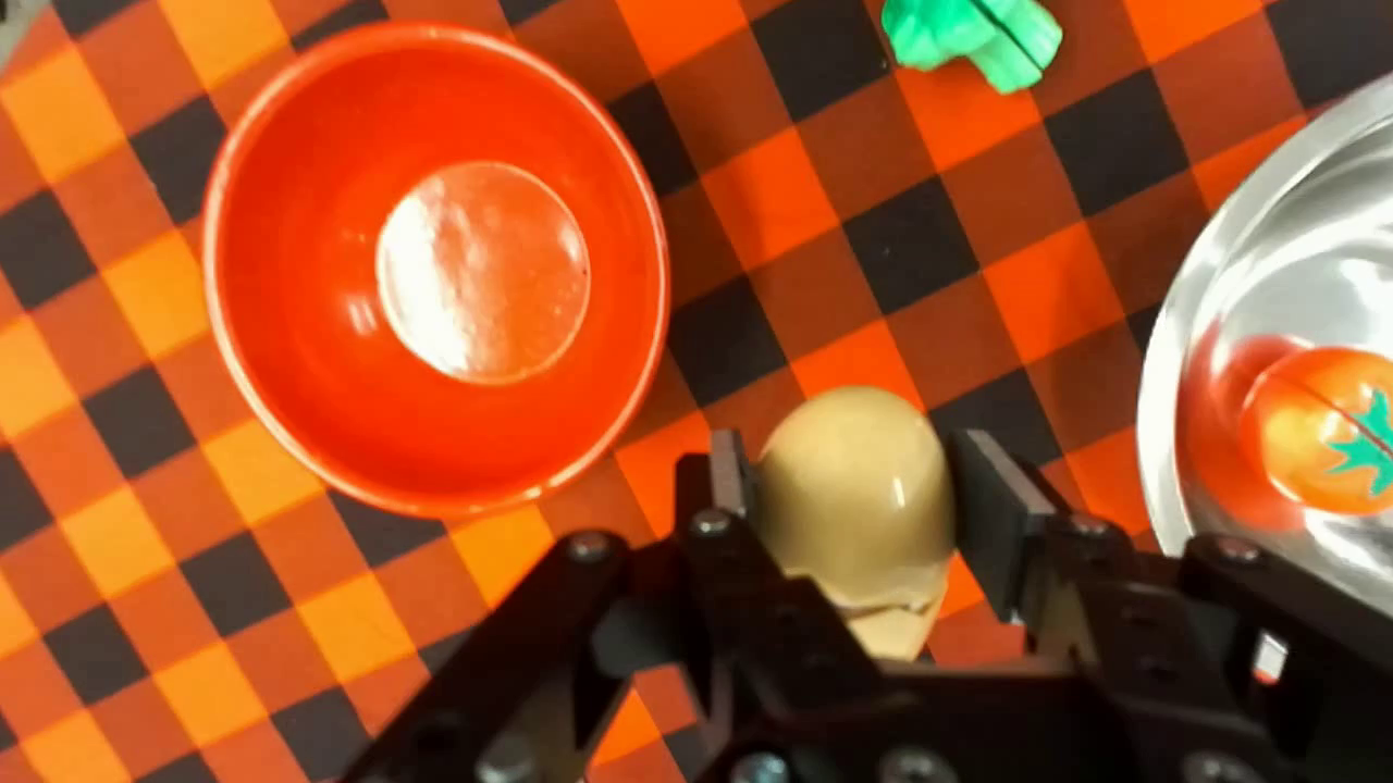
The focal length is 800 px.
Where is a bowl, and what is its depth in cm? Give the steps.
Location: (316, 305)
Opposite edges: (205, 277), (668, 262)
Size in pixels = √((668 − 205)² + (277 − 262)²) = 463 px
Real size ≈ 16.3 cm
Distance = focal length × real size / size in pixels = 800 × 16.3 / 463 = 28.2 cm
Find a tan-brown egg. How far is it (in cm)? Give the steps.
Location: (853, 480)
Opposite edges: (779, 423), (946, 582)
Size in pixels = √((946 − 779)² + (582 − 423)²) = 231 px
Real size ≈ 4.6 cm
Distance = focal length × real size / size in pixels = 800 × 4.6 / 231 = 15.9 cm
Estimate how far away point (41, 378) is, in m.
0.35
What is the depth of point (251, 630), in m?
0.36
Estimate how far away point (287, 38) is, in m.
0.31
